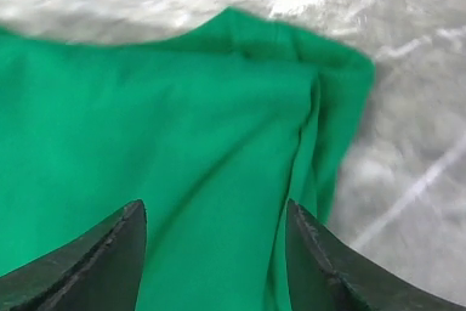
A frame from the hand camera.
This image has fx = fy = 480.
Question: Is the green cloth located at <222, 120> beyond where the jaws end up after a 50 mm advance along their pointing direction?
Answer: yes

